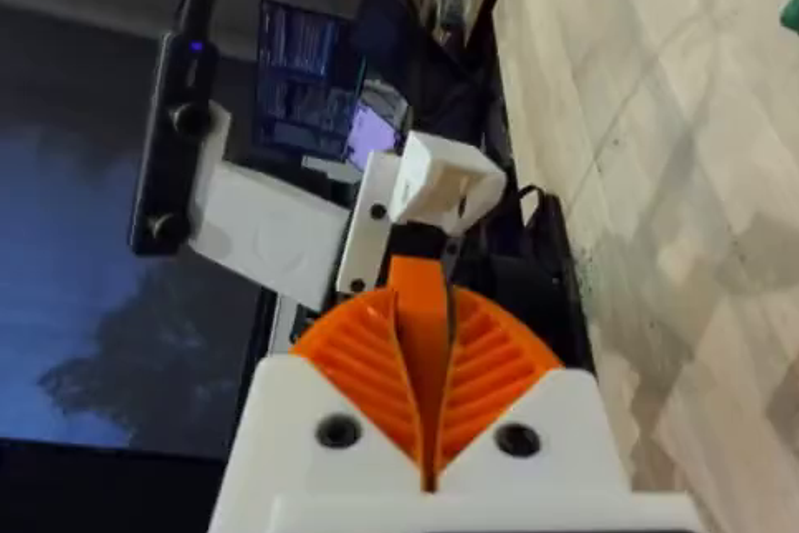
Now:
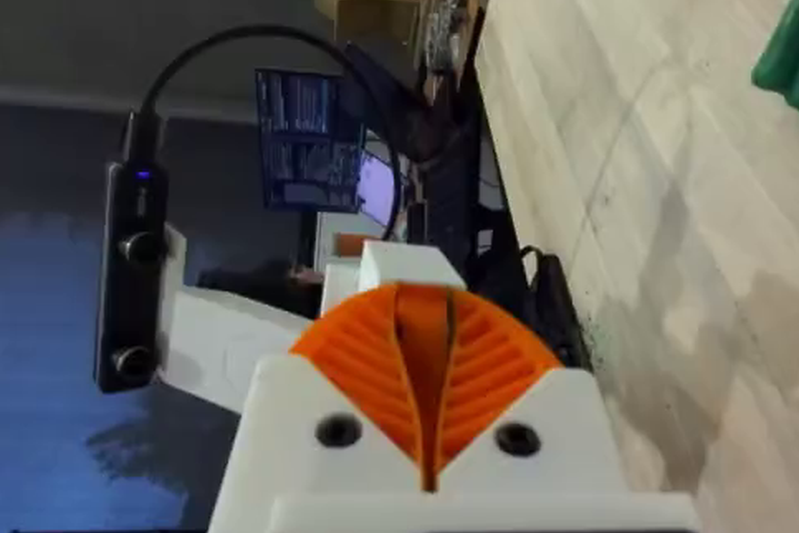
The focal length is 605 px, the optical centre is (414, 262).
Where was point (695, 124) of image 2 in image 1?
[714, 71]
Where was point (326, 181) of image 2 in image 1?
[318, 125]
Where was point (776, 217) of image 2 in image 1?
[781, 154]
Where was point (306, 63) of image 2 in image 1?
[309, 4]
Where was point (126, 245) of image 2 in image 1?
[174, 115]
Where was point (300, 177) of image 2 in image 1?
[291, 118]
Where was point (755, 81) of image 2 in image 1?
[783, 21]
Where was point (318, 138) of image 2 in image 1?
[315, 80]
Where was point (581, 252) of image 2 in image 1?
[584, 193]
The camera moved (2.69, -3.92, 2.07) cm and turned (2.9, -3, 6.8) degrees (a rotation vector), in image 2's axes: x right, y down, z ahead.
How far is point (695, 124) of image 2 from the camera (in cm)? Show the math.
Same point in image 1: (714, 71)
Lens distortion: small
With the camera's turn undone = (714, 71) rotated by (-2.9, 3, -6.8) degrees = (726, 63)
Shift in y = 63 - 124 = -61 px
Pixels from centre = 63 - 262 = -199 px
Depth = (focal length * move down - pixels from centre * move ahead) / shift = (605 * (-3.92) - (-199) * 2.07) / (-61) = (-2371.6 - (-411.93)) / (-61) = -1959.67 / (-61) = 32.1 cm
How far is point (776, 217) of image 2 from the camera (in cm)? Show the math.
Same point in image 1: (781, 154)
Lens distortion: small
With the camera's turn undone = (781, 154) rotated by (-2.9, 3, -6.8) degrees = (808, 137)
Shift in y = 137 - 217 = -80 px
Pixels from centre = 137 - 262 = -125 px
Depth = (focal length * move down - pixels from centre * move ahead) / shift = (605 * (-3.92) - (-125) * 2.07) / (-80) = (-2371.6 - (-258.75)) / (-80) = -2112.85 / (-80) = 26.4 cm
